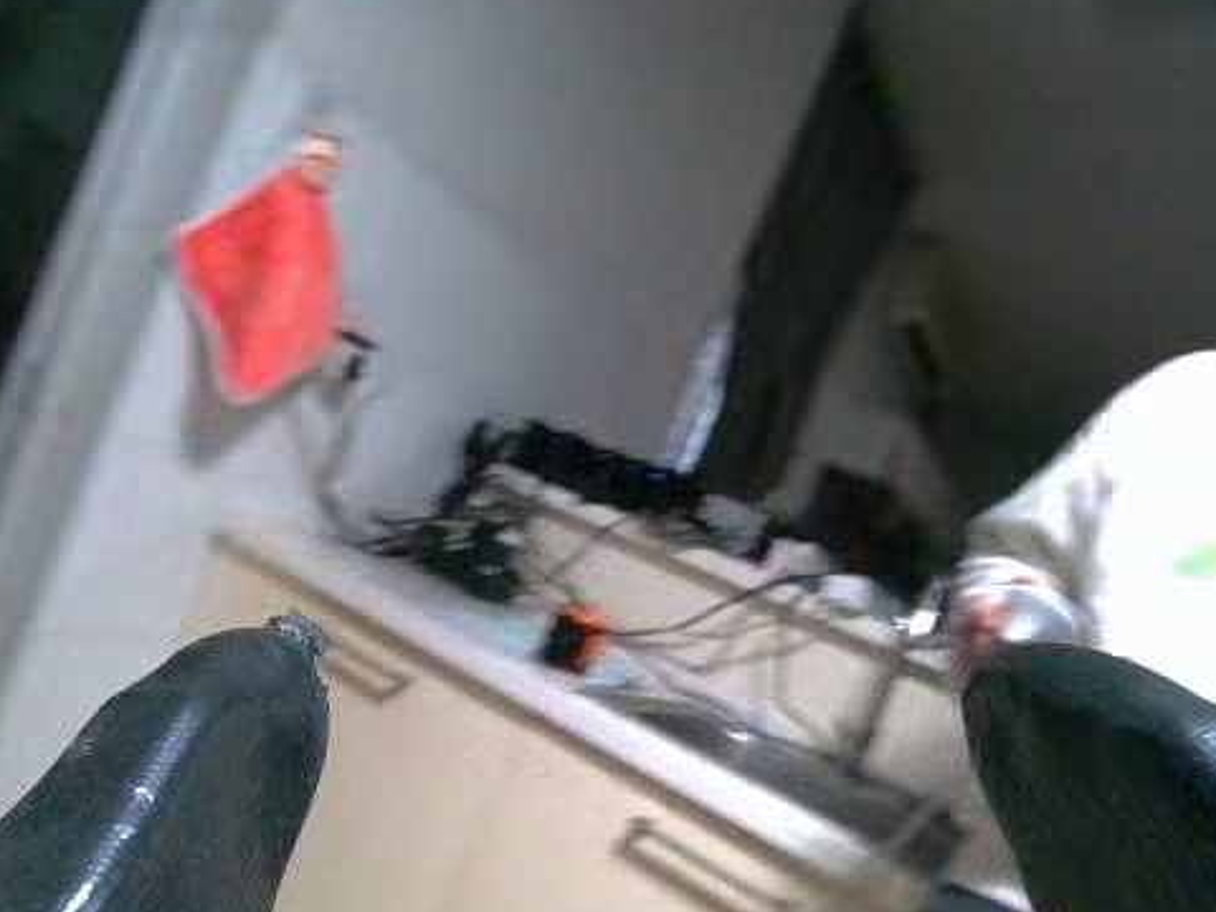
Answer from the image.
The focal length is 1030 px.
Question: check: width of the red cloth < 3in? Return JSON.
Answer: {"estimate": false}

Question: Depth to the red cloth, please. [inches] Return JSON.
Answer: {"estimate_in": 45}

